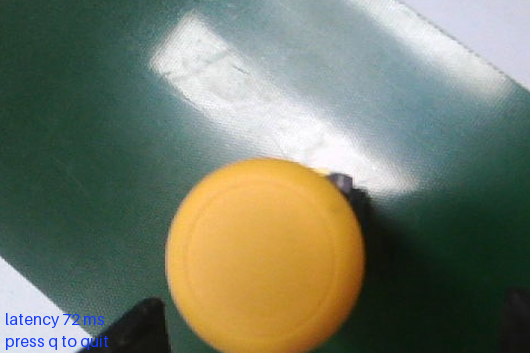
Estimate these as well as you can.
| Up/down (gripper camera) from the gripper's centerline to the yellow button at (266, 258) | Up. |
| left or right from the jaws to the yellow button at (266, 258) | Left. |
